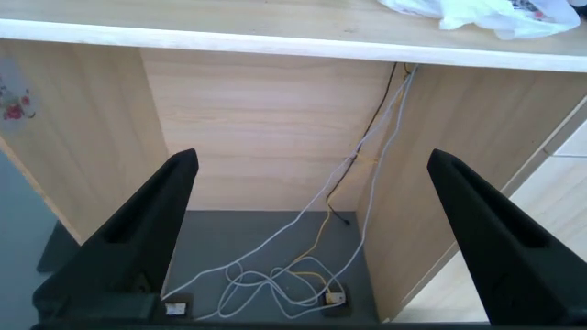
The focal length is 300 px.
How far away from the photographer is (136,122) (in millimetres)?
818

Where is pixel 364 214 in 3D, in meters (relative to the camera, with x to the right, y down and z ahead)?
(0.284, 0.142, 1.269)

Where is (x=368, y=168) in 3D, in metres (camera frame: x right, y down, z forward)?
(0.281, -0.041, 1.189)

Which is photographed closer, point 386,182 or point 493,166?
point 493,166

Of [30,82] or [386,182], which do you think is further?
[386,182]

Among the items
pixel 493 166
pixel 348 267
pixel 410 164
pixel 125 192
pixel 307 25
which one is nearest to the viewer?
pixel 307 25

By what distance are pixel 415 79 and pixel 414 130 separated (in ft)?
0.47

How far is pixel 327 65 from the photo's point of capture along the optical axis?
2.884ft

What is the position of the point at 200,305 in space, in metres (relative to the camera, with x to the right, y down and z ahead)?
(-0.331, 0.443, 1.101)

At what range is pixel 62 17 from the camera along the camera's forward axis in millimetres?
263

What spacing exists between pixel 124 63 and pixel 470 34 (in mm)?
737

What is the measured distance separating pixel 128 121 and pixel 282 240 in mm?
735

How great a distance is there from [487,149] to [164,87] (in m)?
0.84

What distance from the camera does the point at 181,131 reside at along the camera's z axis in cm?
102.4

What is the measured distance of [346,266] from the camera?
48.21 inches

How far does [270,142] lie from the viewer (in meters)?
1.07

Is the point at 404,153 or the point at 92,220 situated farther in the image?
the point at 404,153

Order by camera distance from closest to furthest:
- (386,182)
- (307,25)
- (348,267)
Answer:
(307,25)
(386,182)
(348,267)

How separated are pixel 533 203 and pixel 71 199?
837 millimetres

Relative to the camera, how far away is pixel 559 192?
0.54 m

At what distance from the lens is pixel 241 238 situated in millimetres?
1265

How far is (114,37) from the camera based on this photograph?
0.25 meters

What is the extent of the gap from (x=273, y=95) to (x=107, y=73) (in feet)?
1.43
